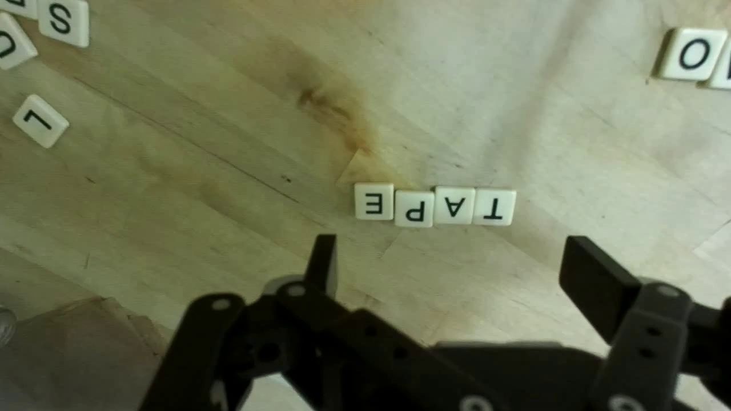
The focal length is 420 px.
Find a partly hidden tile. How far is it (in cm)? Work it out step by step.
Pixel: (493, 200)
Edges: (475, 205), (513, 209)
Size in pixels = √((513 − 475)² + (209 − 205)²) = 38 px
True size ≈ 1.9 cm
Distance = focal length × true size ÷ size in pixels = 420 × 1.9 ÷ 38 = 21.0 cm
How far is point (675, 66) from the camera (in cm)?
16.5
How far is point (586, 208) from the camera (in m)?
0.200
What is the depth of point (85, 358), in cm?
26.8
